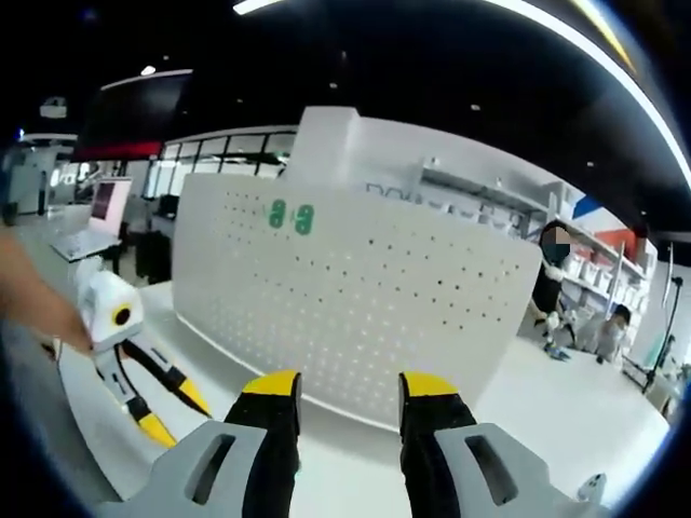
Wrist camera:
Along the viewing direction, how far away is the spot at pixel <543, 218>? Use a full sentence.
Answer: Looking through the camera, the spot at pixel <543, 218> is about 1.964 meters away.
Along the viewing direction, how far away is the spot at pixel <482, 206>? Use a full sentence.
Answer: Looking through the camera, the spot at pixel <482, 206> is about 2.354 meters away.
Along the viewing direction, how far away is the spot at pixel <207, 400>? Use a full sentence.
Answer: Looking through the camera, the spot at pixel <207, 400> is about 0.283 meters away.
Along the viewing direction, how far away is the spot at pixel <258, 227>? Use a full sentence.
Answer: Looking through the camera, the spot at pixel <258, 227> is about 0.356 meters away.
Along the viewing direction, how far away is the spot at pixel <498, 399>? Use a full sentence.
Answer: Looking through the camera, the spot at pixel <498, 399> is about 0.435 meters away.
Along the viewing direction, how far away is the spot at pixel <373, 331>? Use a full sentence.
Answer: Looking through the camera, the spot at pixel <373, 331> is about 0.321 meters away.
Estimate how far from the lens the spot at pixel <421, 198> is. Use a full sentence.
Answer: The camera is separated from the spot at pixel <421, 198> by 2.051 meters.
